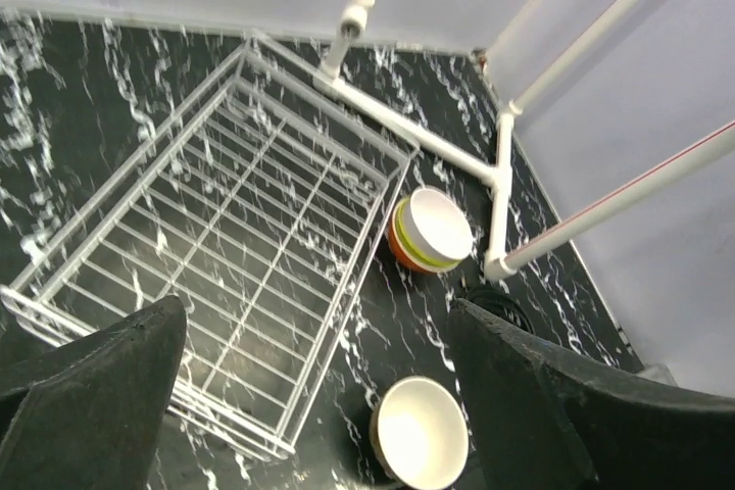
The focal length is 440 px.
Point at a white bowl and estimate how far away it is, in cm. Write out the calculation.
Pixel: (418, 431)
Edge pixels: (377, 408), (465, 459)
Span in the image = √((465 − 377)² + (459 − 408)²) = 102 px
Real span ≈ 11.0 cm
Depth = focal length × real span ÷ span in the image = 440 × 11.0 ÷ 102 = 47.5 cm
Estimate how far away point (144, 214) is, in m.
0.525
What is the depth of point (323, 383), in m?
0.524
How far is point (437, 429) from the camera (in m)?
0.514
